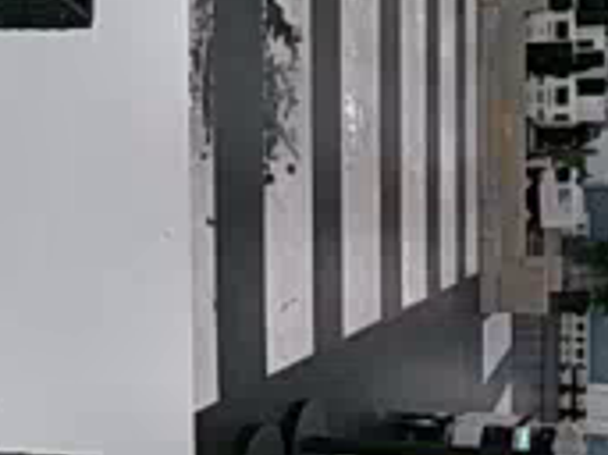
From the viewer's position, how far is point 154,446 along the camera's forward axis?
0.555 metres

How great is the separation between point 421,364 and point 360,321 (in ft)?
3.982

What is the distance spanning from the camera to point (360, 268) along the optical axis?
3.408 meters

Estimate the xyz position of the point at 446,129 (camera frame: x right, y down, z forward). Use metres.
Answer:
(0.954, -0.651, 5.090)

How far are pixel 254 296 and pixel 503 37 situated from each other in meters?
5.512

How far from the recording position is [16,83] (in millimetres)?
436

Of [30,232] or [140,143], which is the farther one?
[140,143]

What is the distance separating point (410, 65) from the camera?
420.5 centimetres

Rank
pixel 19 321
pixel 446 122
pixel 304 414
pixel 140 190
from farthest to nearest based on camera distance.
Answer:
pixel 446 122
pixel 304 414
pixel 140 190
pixel 19 321

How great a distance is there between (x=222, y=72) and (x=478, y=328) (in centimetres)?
455.3

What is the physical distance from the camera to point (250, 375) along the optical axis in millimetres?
2384

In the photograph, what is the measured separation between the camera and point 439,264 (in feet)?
15.984

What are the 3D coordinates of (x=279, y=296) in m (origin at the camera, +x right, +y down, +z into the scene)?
(-0.076, 0.231, 2.591)

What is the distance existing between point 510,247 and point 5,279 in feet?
22.343

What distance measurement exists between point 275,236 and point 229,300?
0.372 m

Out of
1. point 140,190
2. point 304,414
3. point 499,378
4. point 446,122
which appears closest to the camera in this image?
point 140,190

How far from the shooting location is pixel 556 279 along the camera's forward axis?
7.836 m

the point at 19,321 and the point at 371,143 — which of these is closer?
the point at 19,321

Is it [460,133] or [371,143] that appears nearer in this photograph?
[371,143]

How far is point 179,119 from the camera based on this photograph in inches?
23.23

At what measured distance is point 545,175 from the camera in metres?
8.565

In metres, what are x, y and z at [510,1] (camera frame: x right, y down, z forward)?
(1.743, -1.906, 6.386)

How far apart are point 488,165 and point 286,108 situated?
4343 millimetres
